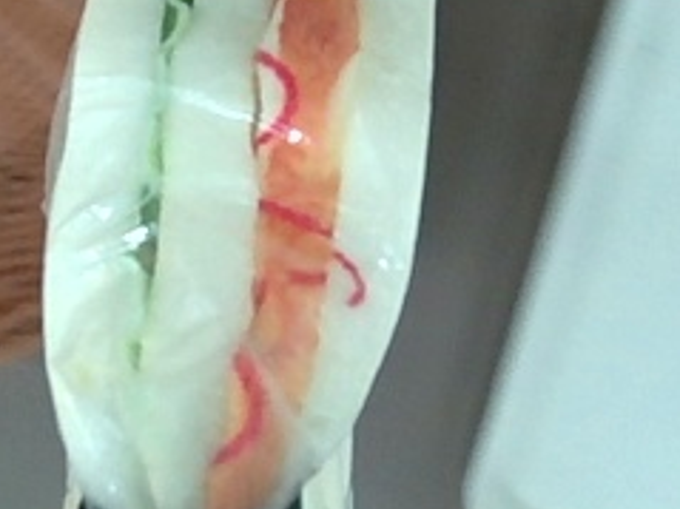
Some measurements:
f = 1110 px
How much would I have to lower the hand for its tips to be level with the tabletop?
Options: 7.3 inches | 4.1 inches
7.3 inches
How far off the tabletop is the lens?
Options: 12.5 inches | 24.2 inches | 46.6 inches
12.5 inches
